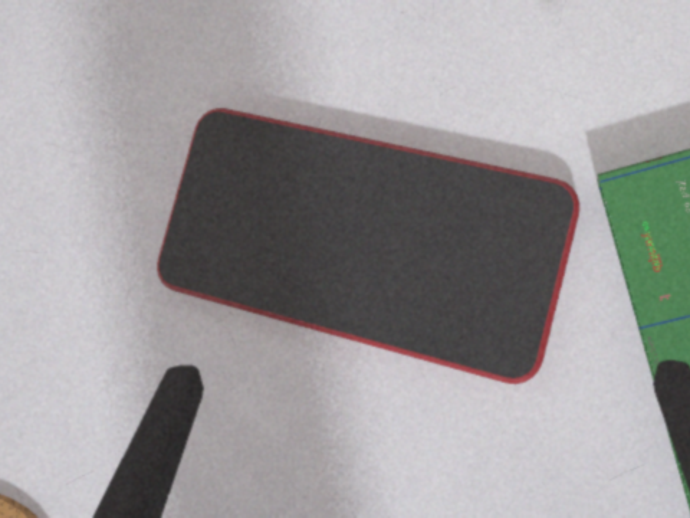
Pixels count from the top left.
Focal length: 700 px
the phone at (371, 242) lateral displacement from the gripper axis = 1.9 centimeters left.
forward end effector travel left to point (43, 97) = 16.3 centimeters.
point (649, 367) fingertip range = 10.6 centimeters.
jaw tips to the phone at (371, 242) forward along the tool axis = 9.3 centimeters.
point (43, 97) horizontal offset from tool tip = 15.1 centimeters left.
